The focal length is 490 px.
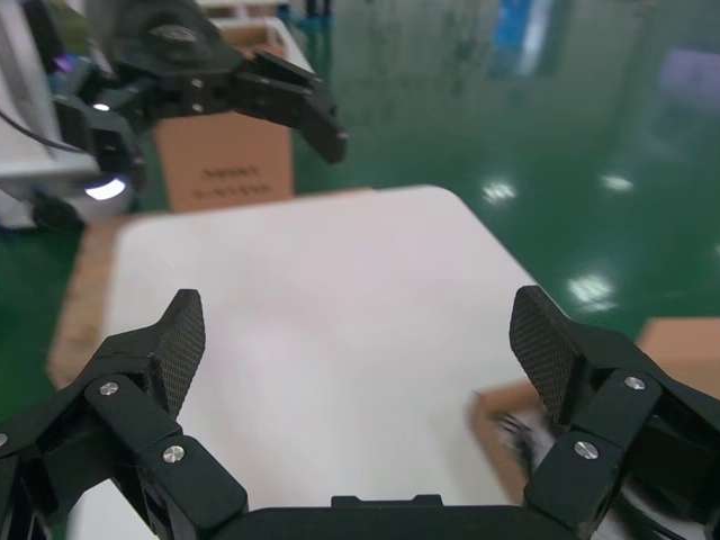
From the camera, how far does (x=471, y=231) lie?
0.80 m

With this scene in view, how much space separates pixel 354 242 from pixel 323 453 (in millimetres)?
360

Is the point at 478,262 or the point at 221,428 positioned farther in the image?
the point at 478,262

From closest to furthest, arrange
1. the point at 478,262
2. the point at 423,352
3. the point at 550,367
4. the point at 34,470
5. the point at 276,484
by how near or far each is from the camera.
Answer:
the point at 34,470, the point at 550,367, the point at 276,484, the point at 423,352, the point at 478,262

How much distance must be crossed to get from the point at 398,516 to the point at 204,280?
2.002ft

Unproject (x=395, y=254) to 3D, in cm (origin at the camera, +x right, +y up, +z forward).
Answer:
(5.1, 2.2, 72.9)

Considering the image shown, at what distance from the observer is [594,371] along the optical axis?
0.361 feet

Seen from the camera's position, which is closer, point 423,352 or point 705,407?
point 705,407

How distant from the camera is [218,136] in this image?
139.1cm

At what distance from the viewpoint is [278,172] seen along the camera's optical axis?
1.52 metres

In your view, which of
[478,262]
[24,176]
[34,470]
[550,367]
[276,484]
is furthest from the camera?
[24,176]

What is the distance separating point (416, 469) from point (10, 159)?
6.850 feet

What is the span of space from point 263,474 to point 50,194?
197.4 cm

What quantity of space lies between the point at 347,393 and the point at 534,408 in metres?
0.19

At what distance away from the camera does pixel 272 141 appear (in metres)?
1.45

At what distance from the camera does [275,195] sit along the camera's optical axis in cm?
156.8

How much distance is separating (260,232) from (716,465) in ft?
2.26

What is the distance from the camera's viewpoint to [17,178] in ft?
6.10

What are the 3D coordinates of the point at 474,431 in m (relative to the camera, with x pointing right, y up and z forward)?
(0.113, -0.161, 0.493)

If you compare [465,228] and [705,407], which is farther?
[465,228]

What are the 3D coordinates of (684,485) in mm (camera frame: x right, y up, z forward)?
(63, -42, 98)

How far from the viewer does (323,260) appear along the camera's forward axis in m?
0.70

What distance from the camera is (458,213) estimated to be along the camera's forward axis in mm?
849
